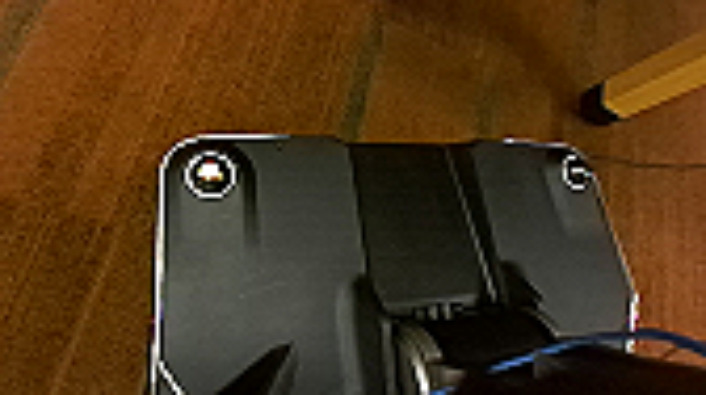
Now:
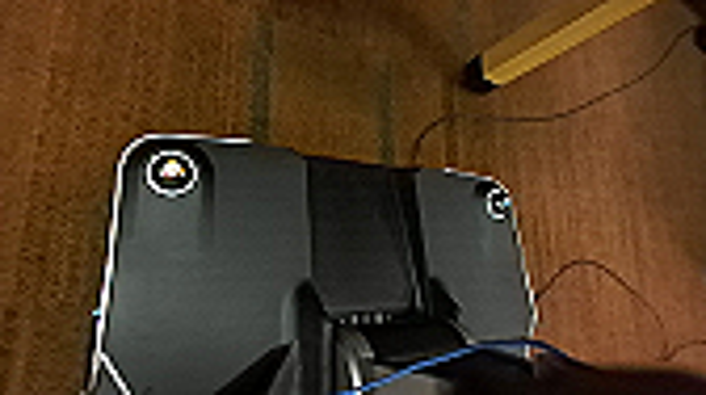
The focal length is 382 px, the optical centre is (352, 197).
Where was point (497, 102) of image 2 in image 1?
[616, 138]
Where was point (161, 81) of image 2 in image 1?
[273, 59]
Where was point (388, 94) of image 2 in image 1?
[490, 108]
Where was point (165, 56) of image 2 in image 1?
[282, 38]
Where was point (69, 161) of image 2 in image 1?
[181, 113]
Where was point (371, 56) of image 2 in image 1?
[479, 68]
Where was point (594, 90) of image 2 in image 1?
out of view
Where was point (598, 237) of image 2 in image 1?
out of view
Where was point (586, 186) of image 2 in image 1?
out of view
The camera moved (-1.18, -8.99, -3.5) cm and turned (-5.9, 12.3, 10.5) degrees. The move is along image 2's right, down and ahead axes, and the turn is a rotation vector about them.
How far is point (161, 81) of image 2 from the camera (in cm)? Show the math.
In image 1: (273, 59)
Lens distortion: small
With the camera's turn undone = (273, 59) rotated by (5.9, -12.3, -10.5) degrees = (145, 26)
Disparity in y = 26 - 81 = -55 px
Pixels from centre = 26 - 197 = -171 px
Depth = (focal length * move down - pixels from centre * move ahead) / disparity = (382 * (-8.99) - (-171) * (-3.5)) / (-55) = (-3434.18 - 598.5) / (-55) = -4032.68 / (-55) = 73.3 cm
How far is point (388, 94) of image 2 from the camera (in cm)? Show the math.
In image 1: (490, 108)
Lens distortion: small
With the camera's turn undone = (490, 108) rotated by (5.9, -12.3, -10.5) degrees = (385, 55)
Disparity in y = 55 - 94 = -39 px
Pixels from centre = 55 - 197 = -142 px
Depth = (focal length * move down - pixels from centre * move ahead) / disparity = (382 * (-8.99) - (-142) * (-3.5)) / (-39) = (-3434.18 - 497) / (-39) = -3931.18 / (-39) = 100.8 cm
